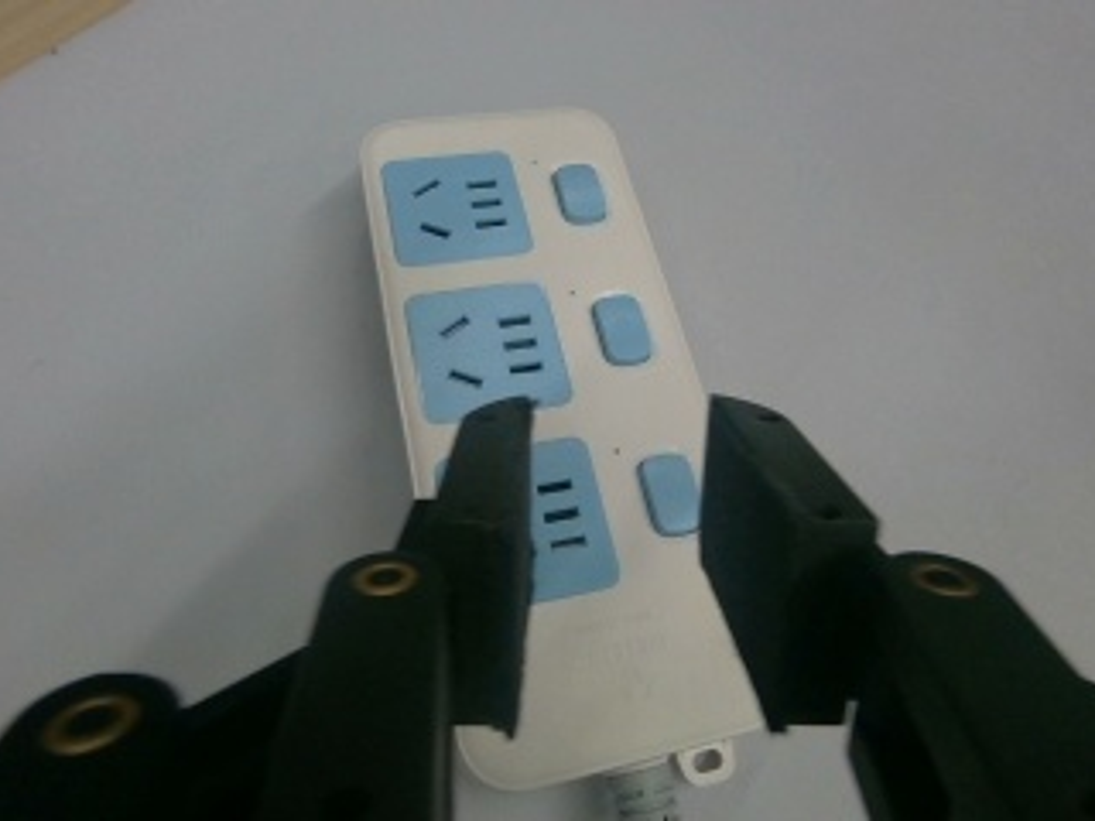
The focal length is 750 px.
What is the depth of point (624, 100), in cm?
25.2
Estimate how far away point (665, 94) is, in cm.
25.6
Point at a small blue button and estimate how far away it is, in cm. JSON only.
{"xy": [668, 484], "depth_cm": 16.6}
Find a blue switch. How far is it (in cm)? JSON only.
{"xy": [624, 333], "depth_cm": 17.9}
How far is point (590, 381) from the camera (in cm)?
17.4
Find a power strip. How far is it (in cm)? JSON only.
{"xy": [521, 285], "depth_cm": 18.1}
